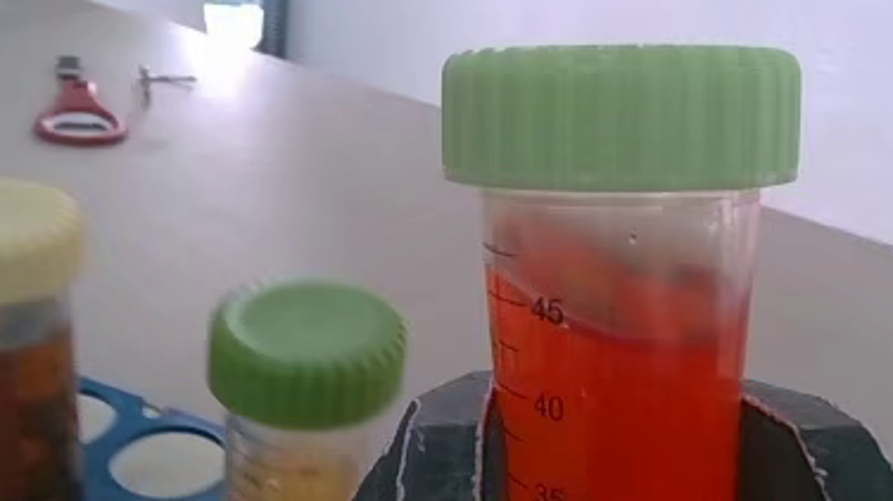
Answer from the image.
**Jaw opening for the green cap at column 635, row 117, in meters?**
I'd say 0.011 m.

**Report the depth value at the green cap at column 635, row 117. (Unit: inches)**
3.0 in.

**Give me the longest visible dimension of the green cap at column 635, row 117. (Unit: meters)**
Best guess, 0.031 m.

